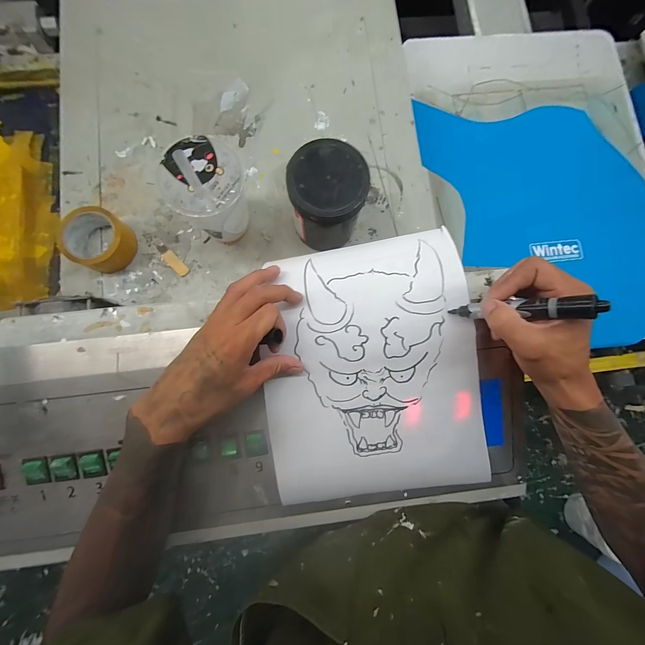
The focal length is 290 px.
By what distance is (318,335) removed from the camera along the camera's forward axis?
0.324 metres

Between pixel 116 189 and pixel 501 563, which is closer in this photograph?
pixel 501 563

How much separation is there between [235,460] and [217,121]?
1.994 ft

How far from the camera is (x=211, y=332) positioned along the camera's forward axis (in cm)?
26.6

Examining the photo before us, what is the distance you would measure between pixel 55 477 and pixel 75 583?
0.107m

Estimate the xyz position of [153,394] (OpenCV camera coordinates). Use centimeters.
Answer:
(-15.2, 6.5, 25.7)

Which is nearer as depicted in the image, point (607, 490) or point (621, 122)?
point (607, 490)

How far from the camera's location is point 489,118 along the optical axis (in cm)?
73.9

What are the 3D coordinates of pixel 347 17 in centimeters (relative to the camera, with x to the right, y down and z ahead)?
(5.2, -63.6, 59.7)

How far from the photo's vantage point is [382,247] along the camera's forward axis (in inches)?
14.26

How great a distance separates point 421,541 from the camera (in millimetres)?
289

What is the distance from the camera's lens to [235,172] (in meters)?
0.396

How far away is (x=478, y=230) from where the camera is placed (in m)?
0.870

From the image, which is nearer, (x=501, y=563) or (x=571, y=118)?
(x=501, y=563)

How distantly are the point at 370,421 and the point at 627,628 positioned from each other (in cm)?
22.8

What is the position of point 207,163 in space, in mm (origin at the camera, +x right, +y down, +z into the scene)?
(-158, -219, 395)

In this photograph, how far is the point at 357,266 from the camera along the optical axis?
346 millimetres

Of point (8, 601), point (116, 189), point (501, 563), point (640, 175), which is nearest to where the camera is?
point (501, 563)

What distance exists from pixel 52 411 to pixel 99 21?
76.6cm

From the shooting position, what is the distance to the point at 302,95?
0.570 m

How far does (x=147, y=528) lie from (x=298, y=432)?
0.170 meters

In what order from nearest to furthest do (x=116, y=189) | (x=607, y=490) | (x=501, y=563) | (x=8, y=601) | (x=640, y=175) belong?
(x=501, y=563) → (x=607, y=490) → (x=116, y=189) → (x=640, y=175) → (x=8, y=601)

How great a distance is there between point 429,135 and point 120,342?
0.841 m
